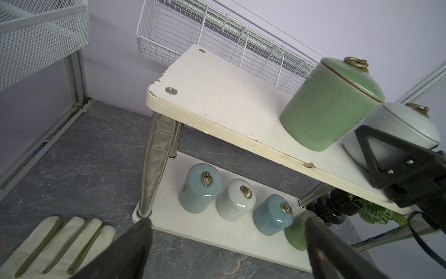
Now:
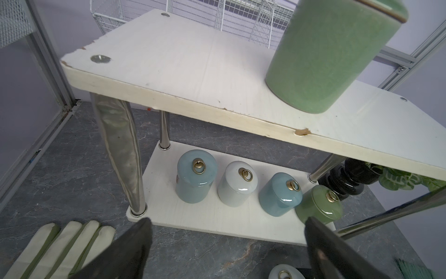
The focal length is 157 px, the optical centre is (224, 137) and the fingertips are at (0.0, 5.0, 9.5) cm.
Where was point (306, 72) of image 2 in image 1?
[314, 121]
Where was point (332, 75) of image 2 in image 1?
[332, 126]
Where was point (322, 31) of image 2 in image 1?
[328, 97]
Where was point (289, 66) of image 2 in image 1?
[301, 113]
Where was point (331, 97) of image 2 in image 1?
[330, 142]
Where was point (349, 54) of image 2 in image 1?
[345, 115]
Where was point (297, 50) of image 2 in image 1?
[308, 103]
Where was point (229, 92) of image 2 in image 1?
[257, 127]
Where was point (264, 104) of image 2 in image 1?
[281, 139]
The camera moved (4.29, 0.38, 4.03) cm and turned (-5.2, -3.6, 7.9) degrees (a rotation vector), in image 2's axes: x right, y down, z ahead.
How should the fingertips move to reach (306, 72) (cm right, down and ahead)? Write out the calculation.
In image 1: (314, 121)
Lens distortion: small, but non-square pixels can throw off triangulation
Depth ~ 13.6 cm
Right of the camera ~ 7.1 cm
Down from the camera ~ -5.3 cm
From the fingertips = (right, down, depth) - fingertips = (7.1, -5.3, 13.6) - (0.0, 5.0, 9.5) = (7.1, -10.3, 4.1) cm
If I closed now, would that point be between the fingertips? no
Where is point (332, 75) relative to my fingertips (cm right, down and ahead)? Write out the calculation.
In image 1: (332, 126)
Lens distortion: small, but non-square pixels can throw off triangulation
Depth ~ 13.1 cm
Right of the camera ~ 9.0 cm
Down from the camera ~ -4.9 cm
From the fingertips = (right, down, depth) - fingertips = (9.0, -4.9, 13.1) - (0.0, 5.0, 9.5) = (9.0, -9.9, 3.6) cm
If I closed now, would that point be between the fingertips? no
